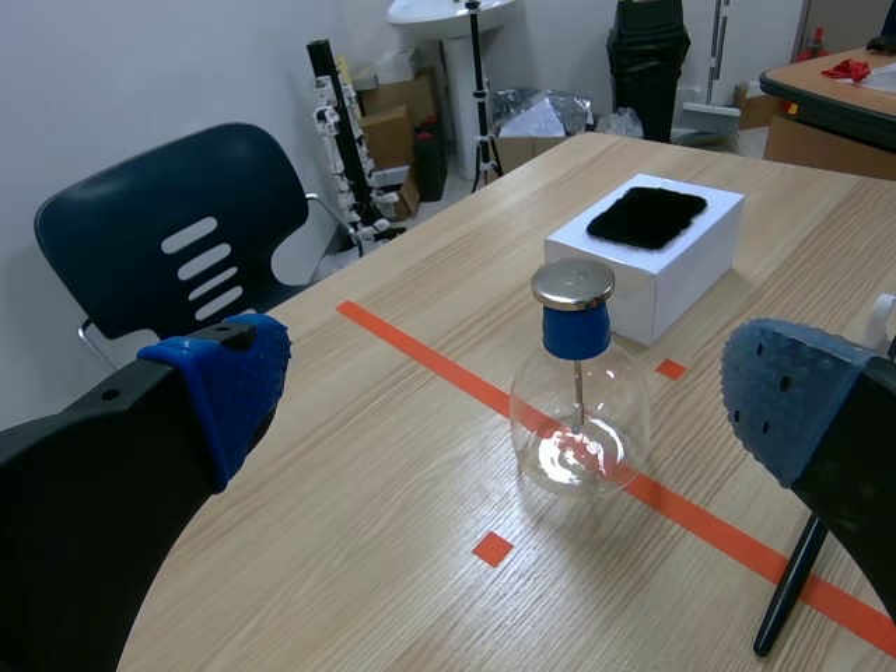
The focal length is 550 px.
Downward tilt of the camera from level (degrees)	38
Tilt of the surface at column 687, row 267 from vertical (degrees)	0
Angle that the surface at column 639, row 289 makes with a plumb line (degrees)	2
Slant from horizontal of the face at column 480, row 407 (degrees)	0
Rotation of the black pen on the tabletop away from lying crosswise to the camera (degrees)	46
